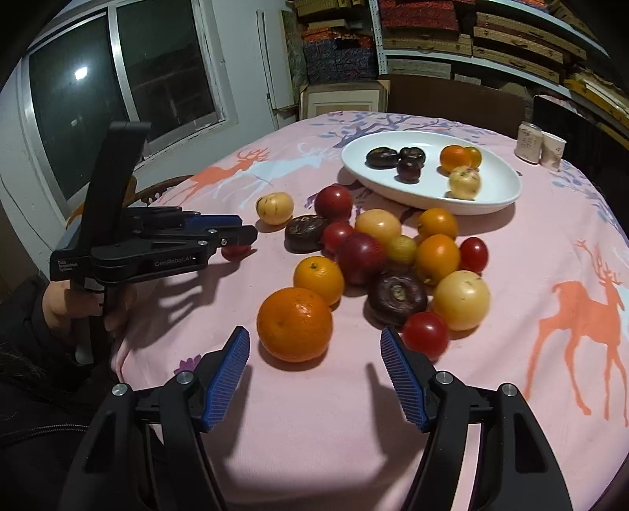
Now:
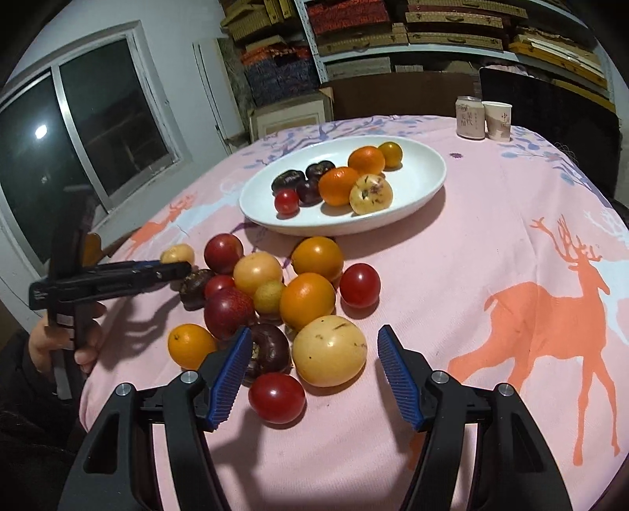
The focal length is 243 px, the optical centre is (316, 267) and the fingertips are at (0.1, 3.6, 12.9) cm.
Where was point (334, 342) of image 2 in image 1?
[477, 290]
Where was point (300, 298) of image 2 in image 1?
[438, 253]
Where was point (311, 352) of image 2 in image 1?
[464, 294]
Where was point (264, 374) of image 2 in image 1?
[416, 312]
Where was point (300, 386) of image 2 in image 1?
[444, 326]
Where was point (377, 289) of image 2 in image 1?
[487, 260]
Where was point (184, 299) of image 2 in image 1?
[293, 240]
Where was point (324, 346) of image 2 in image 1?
[472, 291]
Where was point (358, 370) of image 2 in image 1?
[482, 319]
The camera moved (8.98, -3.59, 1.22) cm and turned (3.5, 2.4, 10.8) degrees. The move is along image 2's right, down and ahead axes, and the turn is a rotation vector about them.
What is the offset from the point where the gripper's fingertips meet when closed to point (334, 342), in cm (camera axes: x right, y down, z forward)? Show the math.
Same point in image 1: (477, 290)
Lens distortion: too large to triangulate
Depth: about 12.0 cm
Right of the camera = (x - centre x) * depth / focal length = (334 - 316) * 12.0 / 243 = 0.9 cm
Down from the camera = (y - centre y) * depth / focal length = (342 - 267) * 12.0 / 243 = 3.7 cm
From the fingertips = (right, down, depth) - fingertips = (0.9, 3.7, 12.0) - (0.1, 3.6, 12.9) = (0.8, 0.1, -0.9) cm
Between the fingers? yes
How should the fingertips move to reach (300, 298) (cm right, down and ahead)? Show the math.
Same point in image 1: (438, 253)
Lens distortion: too large to triangulate
Depth: about 15.0 cm
Right of the camera = (x - centre x) * depth / focal length = (300 - 316) * 15.0 / 243 = -1.0 cm
Down from the camera = (y - centre y) * depth / focal length = (298 - 267) * 15.0 / 243 = 1.9 cm
From the fingertips = (right, down, depth) - fingertips = (-1.0, 1.9, 15.0) - (0.1, 3.6, 12.9) = (-1.1, -1.7, 2.1) cm
Between the fingers? no
